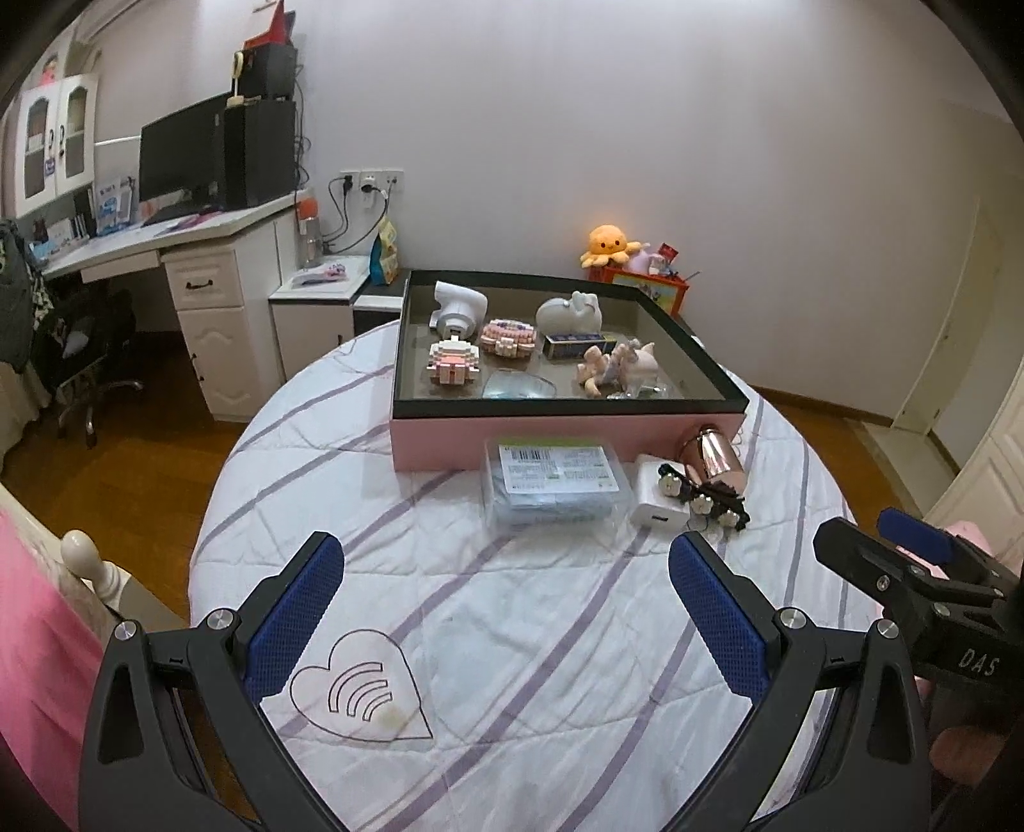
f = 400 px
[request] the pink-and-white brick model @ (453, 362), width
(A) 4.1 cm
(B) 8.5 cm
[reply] A
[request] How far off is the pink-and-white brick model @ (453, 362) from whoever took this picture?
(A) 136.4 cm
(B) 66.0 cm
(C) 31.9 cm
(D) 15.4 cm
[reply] C
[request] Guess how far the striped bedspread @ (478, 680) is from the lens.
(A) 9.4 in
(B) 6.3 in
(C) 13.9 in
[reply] B
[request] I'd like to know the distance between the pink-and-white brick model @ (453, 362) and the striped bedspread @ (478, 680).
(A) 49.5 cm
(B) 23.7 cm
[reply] B
